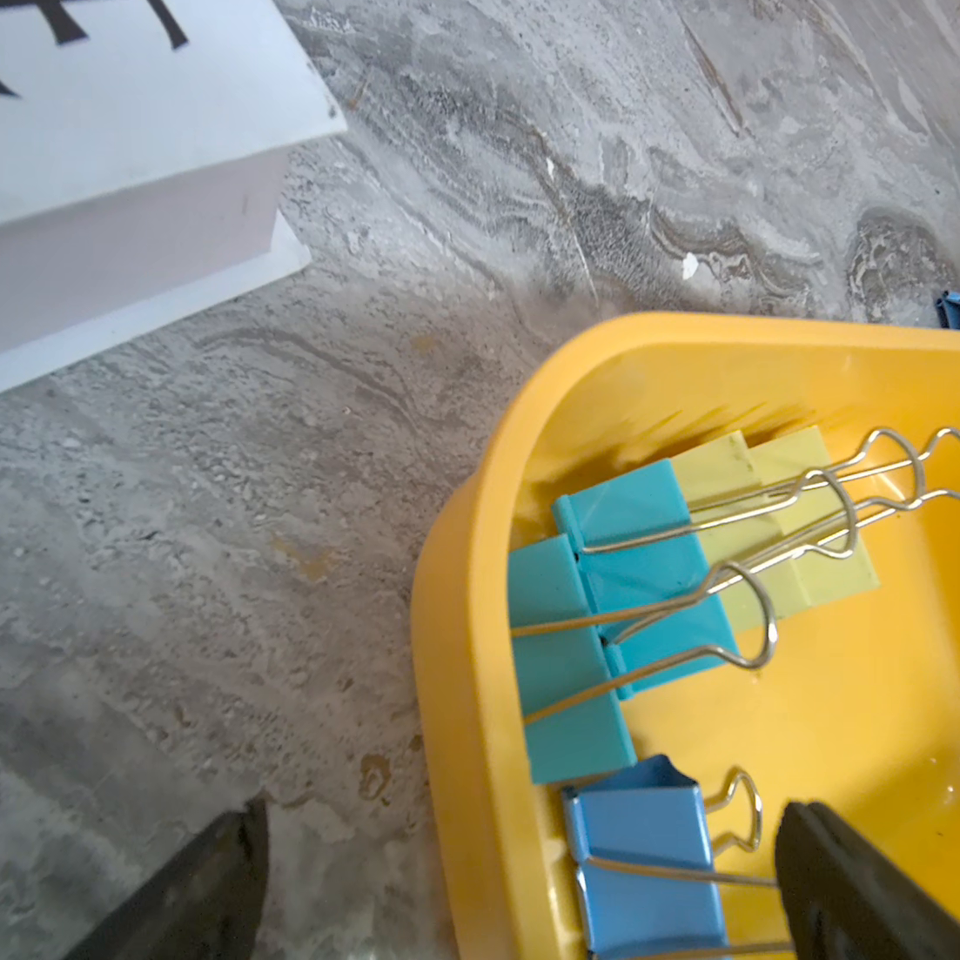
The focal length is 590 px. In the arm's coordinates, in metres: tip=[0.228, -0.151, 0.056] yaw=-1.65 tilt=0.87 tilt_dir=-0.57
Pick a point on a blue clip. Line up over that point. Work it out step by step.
Blue clip: pixel (642, 842)
Going straight down, the gripper lands at: (434, 775)
Error right in the image: about 0.039 m
Error up in the image: about -0.012 m
Image right, in the arm's axes = (cos(yaw), sin(yaw)) = (cos(-1.65), sin(-1.65)) = (-0.079, -0.997)
Image up, in the arm's axes = (-sin(yaw), cos(yaw)) = (0.997, -0.079)
Move = error right * image right + error up * image up = 0.039 * (-0.079, -0.997) + (-0.012) * (0.997, -0.079) = (-0.015, -0.038) m
Goal = tip + move = (0.228, -0.151) + (-0.015, -0.038) = (0.213, -0.189) m
Distance to move = sqrt((-0.015)^2 + (-0.038)^2) = 0.041 m
Lined up to begin with (within 0.02 m)? 0.041 >= 0.02, so no
